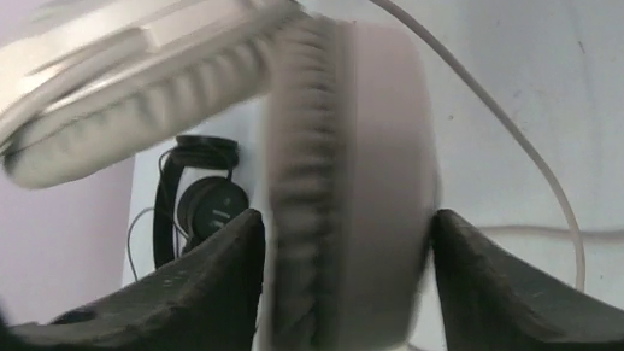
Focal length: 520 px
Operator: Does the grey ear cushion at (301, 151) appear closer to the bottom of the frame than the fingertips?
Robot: No.
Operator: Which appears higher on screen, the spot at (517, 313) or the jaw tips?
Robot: The jaw tips are higher in the image.
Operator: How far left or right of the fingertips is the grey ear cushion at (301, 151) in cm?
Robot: Estimate: 1.1 cm left.
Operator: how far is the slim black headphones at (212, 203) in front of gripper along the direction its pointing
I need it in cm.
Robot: Roughly 21.0 cm ahead of the tips.
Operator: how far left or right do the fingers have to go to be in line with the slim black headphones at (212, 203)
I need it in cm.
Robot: It's 13.4 cm left.
